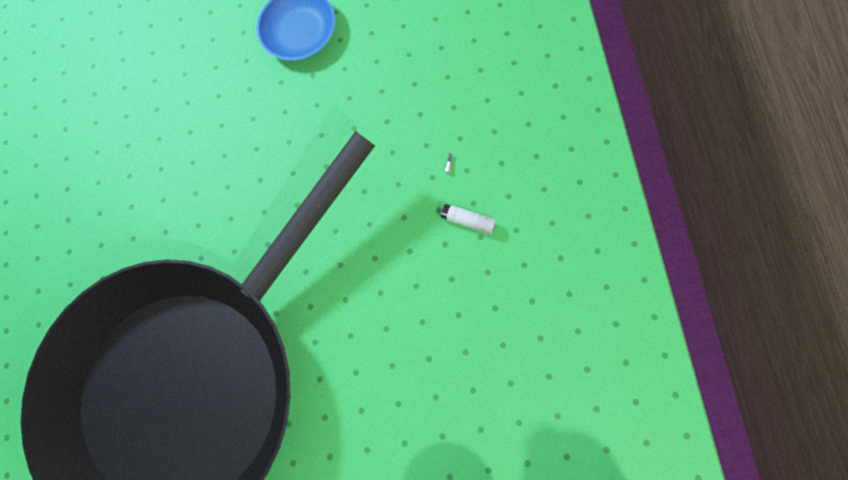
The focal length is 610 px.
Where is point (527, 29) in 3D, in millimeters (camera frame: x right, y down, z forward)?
(104, -211, 609)

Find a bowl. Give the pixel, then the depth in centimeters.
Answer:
(295, 27), 63.3 centimeters

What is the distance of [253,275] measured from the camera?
0.530 metres

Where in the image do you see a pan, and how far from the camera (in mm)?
(171,366), 563 mm

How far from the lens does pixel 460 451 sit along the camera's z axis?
52.3 centimetres

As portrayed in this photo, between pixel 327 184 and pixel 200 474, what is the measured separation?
0.280 metres

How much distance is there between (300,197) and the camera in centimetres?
59.3

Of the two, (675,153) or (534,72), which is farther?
(675,153)

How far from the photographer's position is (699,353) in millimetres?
1140

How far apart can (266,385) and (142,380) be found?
119mm

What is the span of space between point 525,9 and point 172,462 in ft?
1.790

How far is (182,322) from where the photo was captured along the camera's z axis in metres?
0.571

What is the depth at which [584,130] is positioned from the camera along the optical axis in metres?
0.578

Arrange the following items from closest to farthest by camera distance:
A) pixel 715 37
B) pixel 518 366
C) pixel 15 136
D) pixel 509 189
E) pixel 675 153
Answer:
pixel 518 366, pixel 509 189, pixel 15 136, pixel 715 37, pixel 675 153

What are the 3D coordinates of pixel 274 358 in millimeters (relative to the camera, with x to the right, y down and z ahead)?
(-133, 106, 543)

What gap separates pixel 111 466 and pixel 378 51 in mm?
466

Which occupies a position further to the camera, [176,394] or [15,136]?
[15,136]

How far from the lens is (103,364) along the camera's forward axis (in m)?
0.570

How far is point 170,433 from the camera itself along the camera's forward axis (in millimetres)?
548
